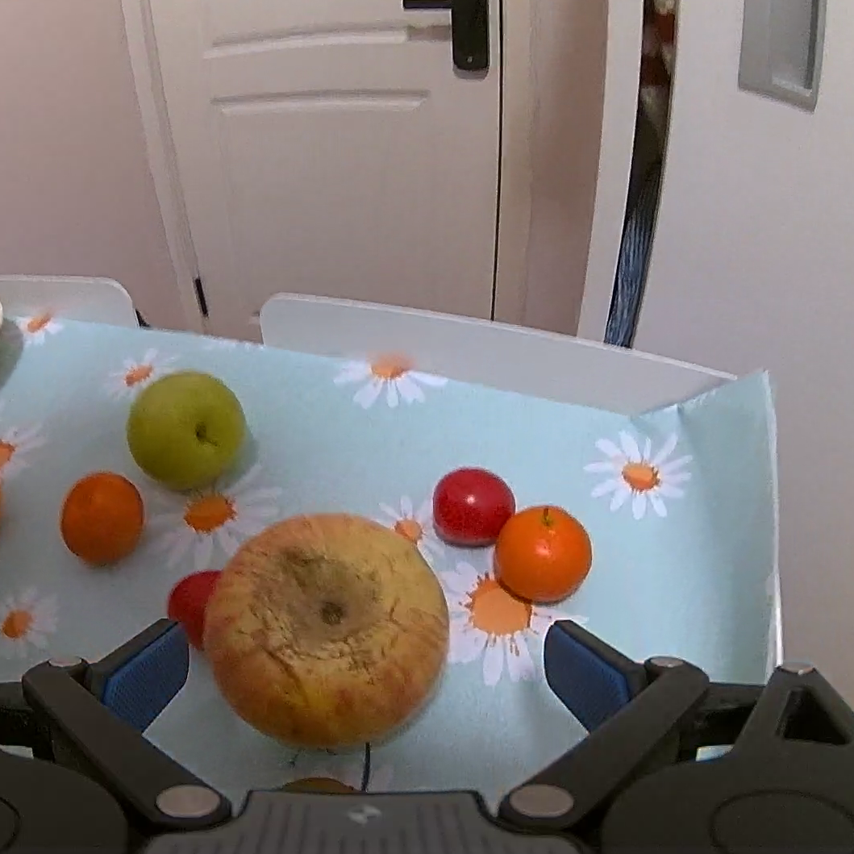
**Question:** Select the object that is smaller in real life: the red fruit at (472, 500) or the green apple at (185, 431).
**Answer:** the red fruit

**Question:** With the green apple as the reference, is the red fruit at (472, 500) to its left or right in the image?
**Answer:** right

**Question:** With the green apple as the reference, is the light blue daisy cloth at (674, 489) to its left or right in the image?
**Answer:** right

